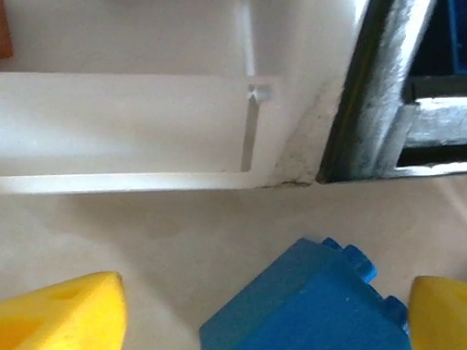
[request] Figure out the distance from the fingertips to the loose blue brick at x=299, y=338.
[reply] approximately 0.011 metres
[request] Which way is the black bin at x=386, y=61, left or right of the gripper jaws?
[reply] right
